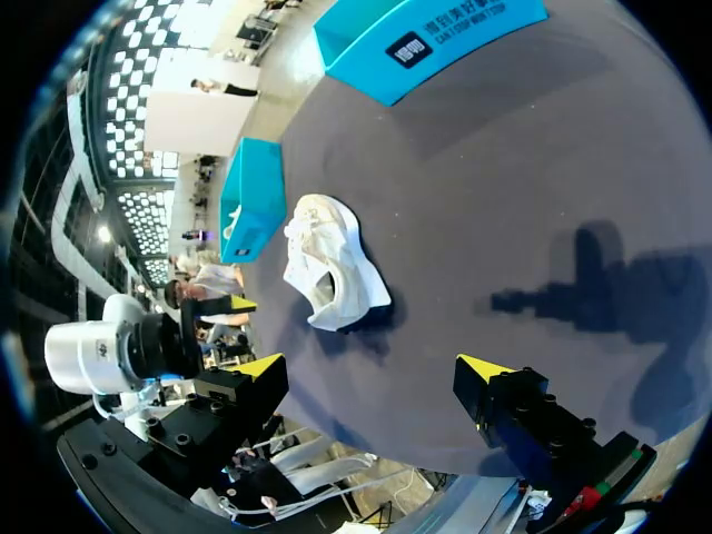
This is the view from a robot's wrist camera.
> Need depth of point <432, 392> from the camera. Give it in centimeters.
31.5
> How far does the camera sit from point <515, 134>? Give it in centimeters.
20.8
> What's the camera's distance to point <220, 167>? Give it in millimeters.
5808
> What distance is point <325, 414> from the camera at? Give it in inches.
21.4
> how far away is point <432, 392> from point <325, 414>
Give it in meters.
0.375
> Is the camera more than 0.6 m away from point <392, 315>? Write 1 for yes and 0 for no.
0
